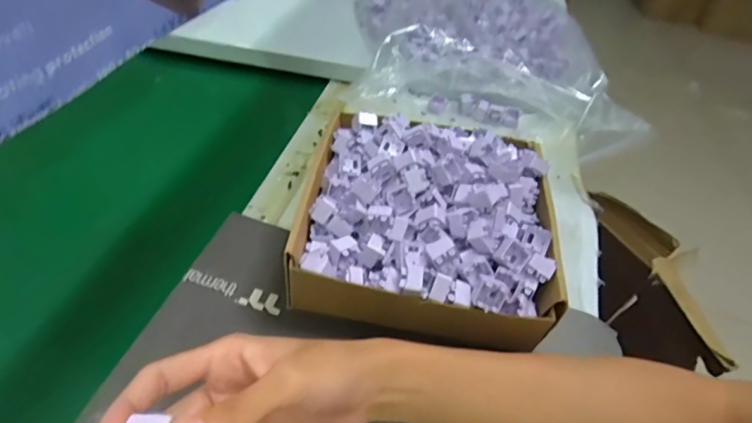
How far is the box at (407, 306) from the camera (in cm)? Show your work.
Endpoints: (297, 208), (566, 295)
Real size ≈ 24.5 cm
Size in the image = √((566 - 297)² + (295 - 208)²) = 283 px
Focal length ≈ 480 px
Distance from the camera = focal length · real size / size in the image = 480 · 24.5 / 283 = 41.6 cm
